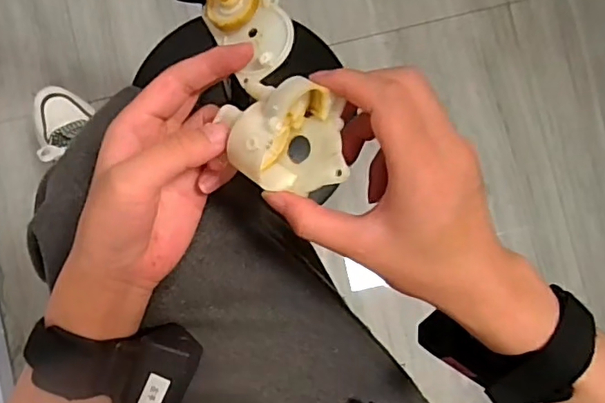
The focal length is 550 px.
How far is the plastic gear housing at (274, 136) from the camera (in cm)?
28.1
